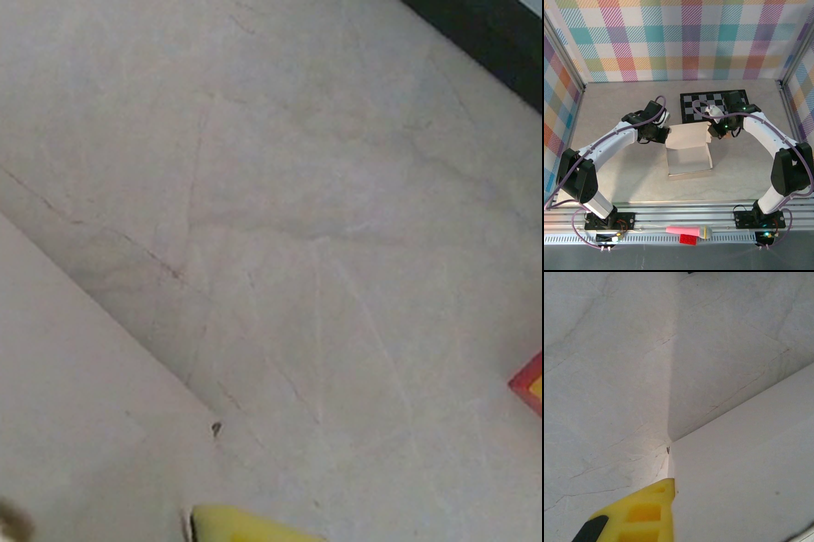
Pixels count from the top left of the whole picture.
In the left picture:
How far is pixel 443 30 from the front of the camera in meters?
0.23

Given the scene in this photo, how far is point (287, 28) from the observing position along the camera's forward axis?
0.756 feet

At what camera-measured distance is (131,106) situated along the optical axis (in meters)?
0.23

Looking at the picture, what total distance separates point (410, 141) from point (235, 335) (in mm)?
79

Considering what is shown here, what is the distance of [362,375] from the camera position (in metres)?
0.22

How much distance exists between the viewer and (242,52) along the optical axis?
0.755ft

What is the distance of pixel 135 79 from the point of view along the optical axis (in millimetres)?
230

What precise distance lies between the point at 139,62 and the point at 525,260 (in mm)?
133

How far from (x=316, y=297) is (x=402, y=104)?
65 millimetres

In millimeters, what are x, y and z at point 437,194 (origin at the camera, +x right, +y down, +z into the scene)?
(49, -23, 225)

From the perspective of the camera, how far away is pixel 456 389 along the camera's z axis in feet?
0.72

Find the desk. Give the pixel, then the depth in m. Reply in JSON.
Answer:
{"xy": [327, 210], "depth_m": 0.225}

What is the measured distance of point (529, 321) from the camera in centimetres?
22.1

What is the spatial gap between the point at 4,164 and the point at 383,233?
12.3cm

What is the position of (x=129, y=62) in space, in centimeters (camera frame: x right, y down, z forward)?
(-4.6, -6.8, 23.1)
